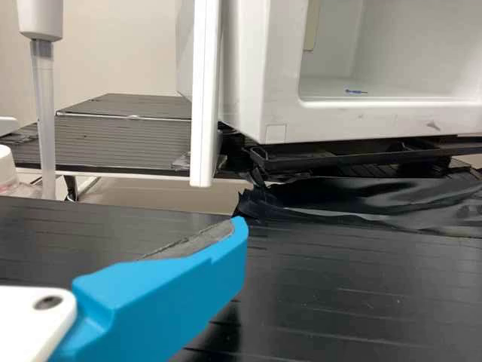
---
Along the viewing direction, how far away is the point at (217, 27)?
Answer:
0.220 meters.
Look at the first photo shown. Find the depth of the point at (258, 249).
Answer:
0.191 meters.
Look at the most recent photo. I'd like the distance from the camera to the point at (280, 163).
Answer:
0.271 meters.
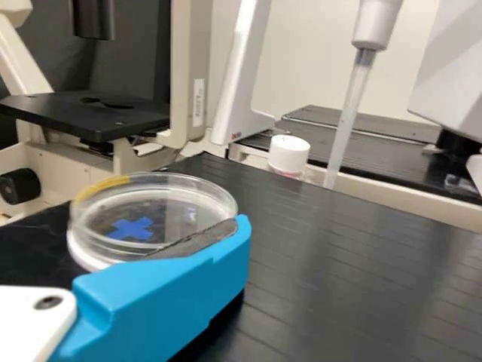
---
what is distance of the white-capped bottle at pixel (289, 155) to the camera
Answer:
0.271 meters.
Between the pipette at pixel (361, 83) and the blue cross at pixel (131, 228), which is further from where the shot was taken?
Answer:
The pipette.
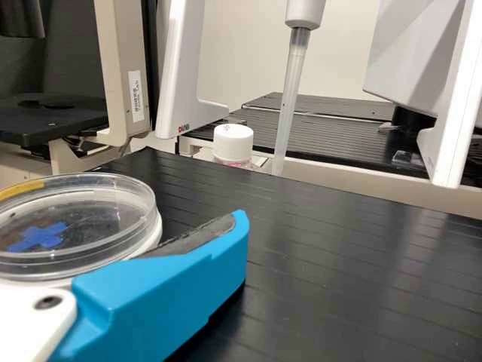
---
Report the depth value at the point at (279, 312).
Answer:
0.120 meters.
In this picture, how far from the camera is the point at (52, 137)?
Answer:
0.255 meters.
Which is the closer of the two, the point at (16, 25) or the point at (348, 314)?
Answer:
The point at (348, 314).
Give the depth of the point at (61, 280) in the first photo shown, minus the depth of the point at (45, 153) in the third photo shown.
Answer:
-0.124 meters.
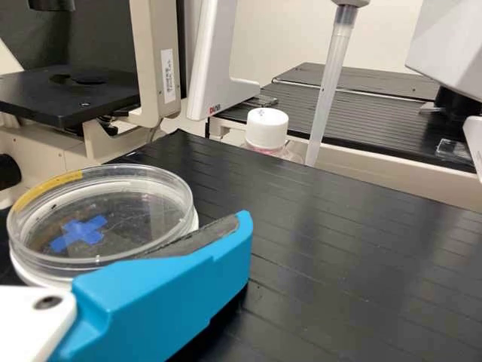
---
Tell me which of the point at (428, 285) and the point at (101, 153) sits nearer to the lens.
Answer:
The point at (428, 285).
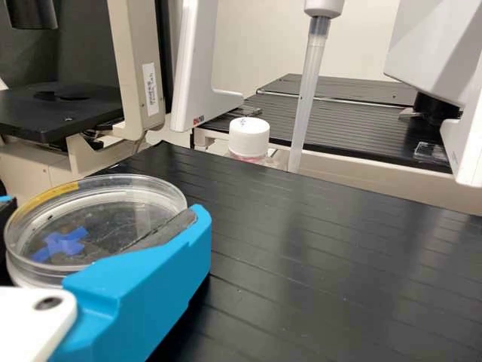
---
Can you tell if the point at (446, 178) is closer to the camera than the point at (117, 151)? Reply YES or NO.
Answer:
YES.
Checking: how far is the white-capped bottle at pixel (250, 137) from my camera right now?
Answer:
0.258 meters.
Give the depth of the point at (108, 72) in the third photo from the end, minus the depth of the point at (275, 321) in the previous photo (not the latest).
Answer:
0.132 meters.
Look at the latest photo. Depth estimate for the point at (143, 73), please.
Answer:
0.263 meters.
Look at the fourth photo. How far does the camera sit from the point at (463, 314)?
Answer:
0.135 meters.
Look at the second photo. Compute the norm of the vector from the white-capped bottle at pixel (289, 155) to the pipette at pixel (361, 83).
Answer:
0.078 meters.
